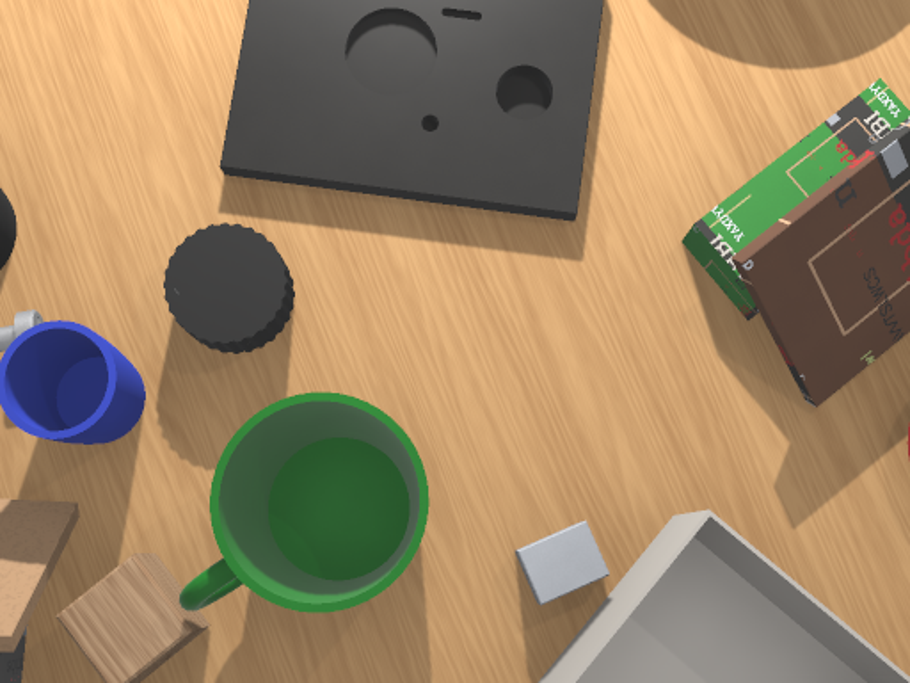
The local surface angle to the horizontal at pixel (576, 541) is 0°.
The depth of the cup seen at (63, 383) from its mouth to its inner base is 61 millimetres.
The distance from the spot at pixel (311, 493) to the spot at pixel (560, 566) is 123 millimetres.
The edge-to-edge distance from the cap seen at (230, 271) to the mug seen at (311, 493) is 47 millimetres.
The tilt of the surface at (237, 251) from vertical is 90°.
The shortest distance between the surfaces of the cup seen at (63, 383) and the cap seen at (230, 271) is 28 millimetres.
